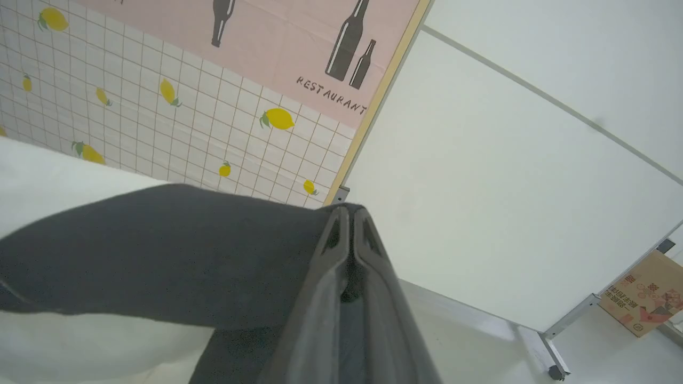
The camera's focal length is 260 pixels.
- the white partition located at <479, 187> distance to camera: 85.9 centimetres.
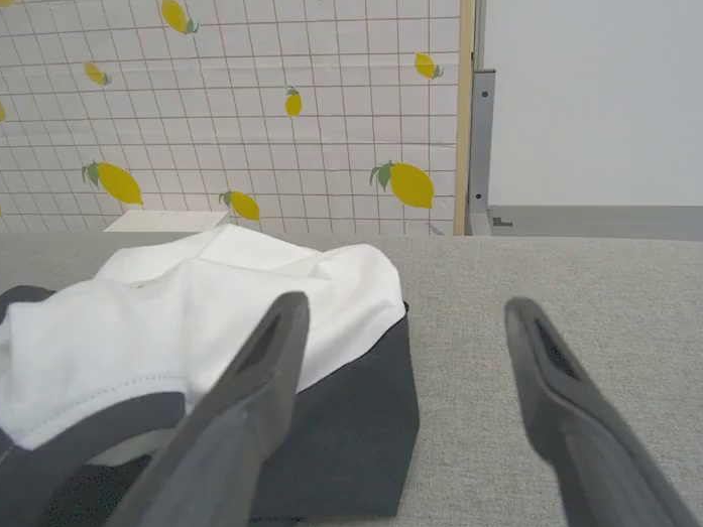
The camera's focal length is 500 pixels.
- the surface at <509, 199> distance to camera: 109.0 centimetres.
